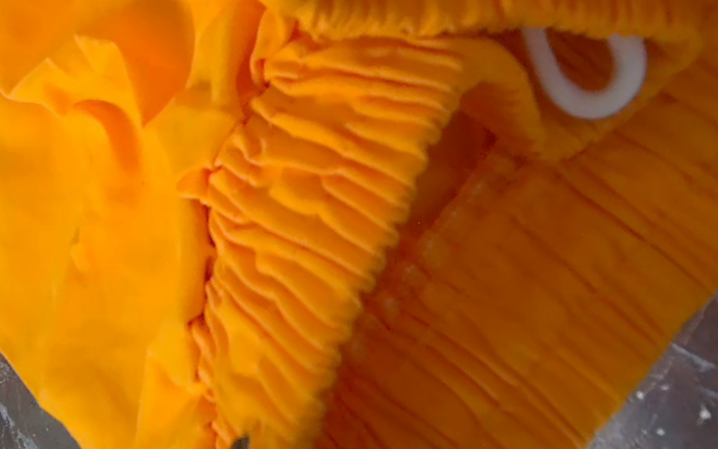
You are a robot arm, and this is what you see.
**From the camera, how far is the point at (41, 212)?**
21.5 centimetres.

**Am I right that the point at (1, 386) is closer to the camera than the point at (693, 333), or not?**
No.

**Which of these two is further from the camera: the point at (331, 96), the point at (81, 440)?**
The point at (81, 440).

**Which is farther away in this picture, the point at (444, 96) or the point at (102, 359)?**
The point at (102, 359).

